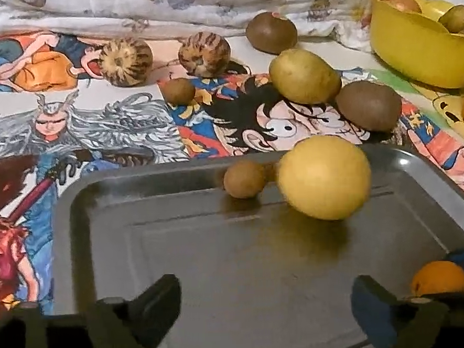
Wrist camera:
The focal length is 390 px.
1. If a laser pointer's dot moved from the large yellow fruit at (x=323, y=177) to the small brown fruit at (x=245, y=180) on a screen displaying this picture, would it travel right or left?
left
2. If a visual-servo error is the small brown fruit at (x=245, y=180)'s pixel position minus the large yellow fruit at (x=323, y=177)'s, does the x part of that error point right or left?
left
